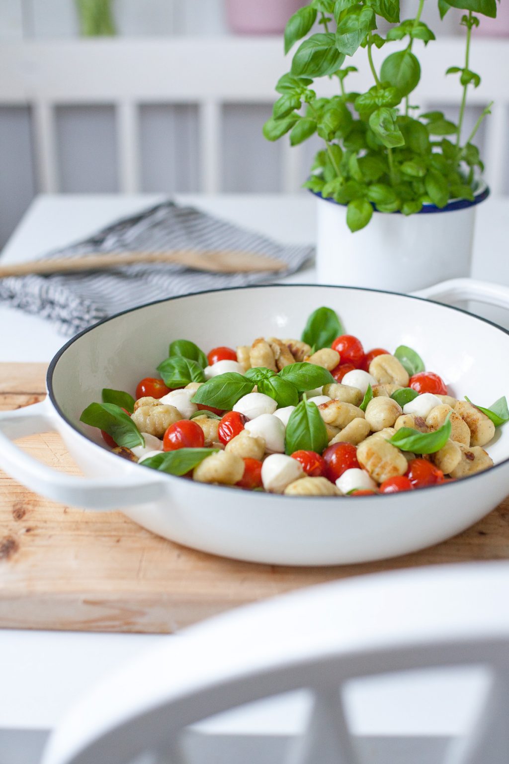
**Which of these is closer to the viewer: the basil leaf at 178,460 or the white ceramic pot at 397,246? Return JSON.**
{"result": "basil leaf"}

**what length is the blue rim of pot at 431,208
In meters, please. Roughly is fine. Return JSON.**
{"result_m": 0.14}

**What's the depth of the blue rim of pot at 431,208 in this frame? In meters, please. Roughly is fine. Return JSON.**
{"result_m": 0.92}

